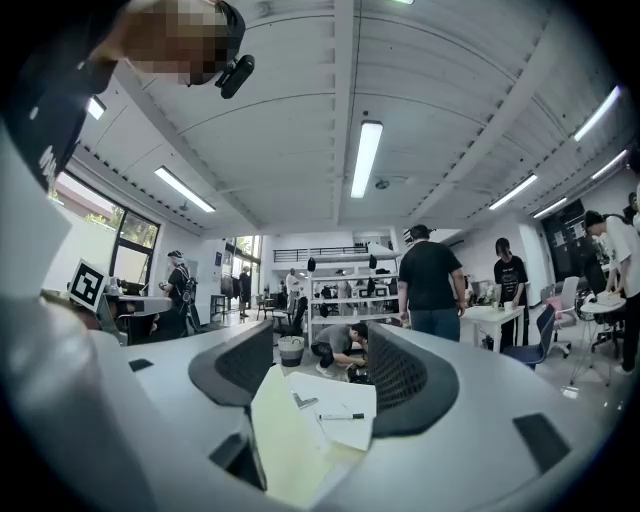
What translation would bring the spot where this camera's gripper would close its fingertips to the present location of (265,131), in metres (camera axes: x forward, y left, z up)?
(1.302, 0.628, 1.429)

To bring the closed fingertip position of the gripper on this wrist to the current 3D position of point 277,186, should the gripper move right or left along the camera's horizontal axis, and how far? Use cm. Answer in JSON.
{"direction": "left", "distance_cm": 73.0}

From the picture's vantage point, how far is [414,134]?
140.8 centimetres

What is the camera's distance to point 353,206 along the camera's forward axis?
311.7cm

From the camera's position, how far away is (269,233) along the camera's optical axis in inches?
151.72

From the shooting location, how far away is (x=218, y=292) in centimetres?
431.7

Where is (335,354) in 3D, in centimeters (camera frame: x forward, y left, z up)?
(163.4, -17.6, -125.5)

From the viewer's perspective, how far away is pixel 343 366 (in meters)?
1.896

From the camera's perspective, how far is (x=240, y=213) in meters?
2.814

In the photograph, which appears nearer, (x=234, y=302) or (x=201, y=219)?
(x=201, y=219)

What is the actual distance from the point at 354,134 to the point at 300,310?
114.40 inches

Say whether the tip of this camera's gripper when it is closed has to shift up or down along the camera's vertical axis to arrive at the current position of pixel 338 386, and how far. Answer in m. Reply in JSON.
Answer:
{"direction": "down", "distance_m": 0.547}

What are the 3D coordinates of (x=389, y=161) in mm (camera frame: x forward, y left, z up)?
(1898, -992, 1307)

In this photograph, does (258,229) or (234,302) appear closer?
(258,229)

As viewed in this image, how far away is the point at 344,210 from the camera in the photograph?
3.272 meters

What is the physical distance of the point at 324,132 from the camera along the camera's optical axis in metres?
1.489

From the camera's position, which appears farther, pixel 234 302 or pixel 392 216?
pixel 234 302

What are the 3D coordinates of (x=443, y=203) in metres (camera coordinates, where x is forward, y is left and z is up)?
(2.742, -2.717, 1.069)

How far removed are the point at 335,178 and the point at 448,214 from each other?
3258mm

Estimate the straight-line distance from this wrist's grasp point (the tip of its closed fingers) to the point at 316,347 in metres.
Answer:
2.108

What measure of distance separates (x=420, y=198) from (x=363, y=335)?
2.829 meters

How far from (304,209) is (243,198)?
4.134ft

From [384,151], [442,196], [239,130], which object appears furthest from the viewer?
[442,196]

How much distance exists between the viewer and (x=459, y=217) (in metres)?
3.263

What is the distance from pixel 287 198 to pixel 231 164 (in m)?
1.173

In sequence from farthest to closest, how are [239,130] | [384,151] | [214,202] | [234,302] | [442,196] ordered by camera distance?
[234,302]
[214,202]
[442,196]
[384,151]
[239,130]

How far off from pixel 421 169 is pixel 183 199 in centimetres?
442.9
